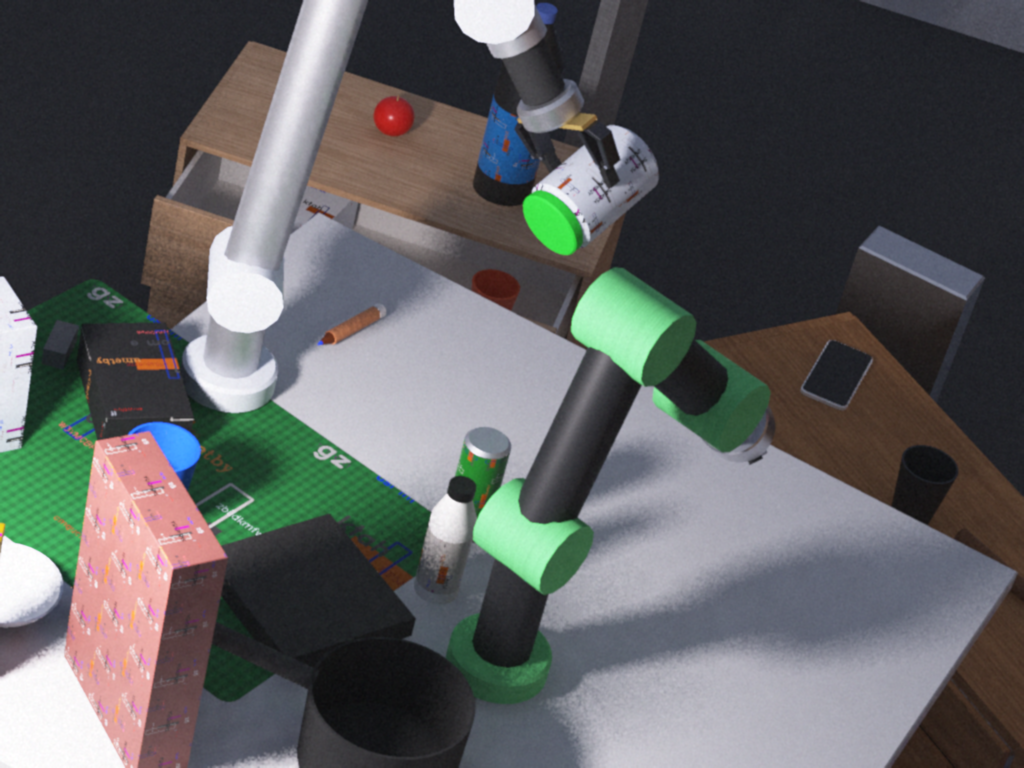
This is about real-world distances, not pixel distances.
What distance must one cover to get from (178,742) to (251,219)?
637 millimetres

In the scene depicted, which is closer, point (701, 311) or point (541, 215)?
point (541, 215)

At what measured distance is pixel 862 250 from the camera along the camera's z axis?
15.475ft

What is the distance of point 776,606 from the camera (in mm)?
3193

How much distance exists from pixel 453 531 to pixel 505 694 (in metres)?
0.185

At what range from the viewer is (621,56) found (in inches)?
190.74

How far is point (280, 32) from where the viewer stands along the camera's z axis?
18.275 ft

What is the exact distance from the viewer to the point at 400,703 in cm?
293.6

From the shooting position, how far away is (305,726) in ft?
9.251

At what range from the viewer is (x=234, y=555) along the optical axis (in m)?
3.032

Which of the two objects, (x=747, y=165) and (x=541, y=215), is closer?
(x=541, y=215)

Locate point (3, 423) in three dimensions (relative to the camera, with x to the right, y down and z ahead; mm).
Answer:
(-561, 44, 3097)

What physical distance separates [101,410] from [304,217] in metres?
1.015

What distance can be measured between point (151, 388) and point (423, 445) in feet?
1.084

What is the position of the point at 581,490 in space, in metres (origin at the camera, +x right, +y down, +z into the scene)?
(0.071, 0.108, 2.851)

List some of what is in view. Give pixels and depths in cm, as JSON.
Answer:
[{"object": "bottle", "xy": [447, 543], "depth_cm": 302.4}, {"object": "marker", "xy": [353, 324], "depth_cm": 340.8}]

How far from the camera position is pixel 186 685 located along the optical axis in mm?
2725

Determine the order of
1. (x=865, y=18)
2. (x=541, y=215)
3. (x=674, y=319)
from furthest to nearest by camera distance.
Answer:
(x=865, y=18) → (x=541, y=215) → (x=674, y=319)
